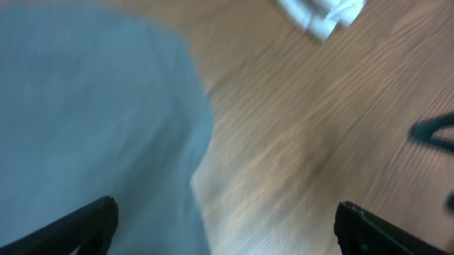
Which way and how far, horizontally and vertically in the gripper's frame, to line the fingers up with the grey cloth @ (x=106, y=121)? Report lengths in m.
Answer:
Shift 0.14 meters left and 0.04 meters down.
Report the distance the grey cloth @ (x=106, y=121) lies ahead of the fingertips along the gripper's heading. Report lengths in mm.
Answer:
Still 176 millimeters.
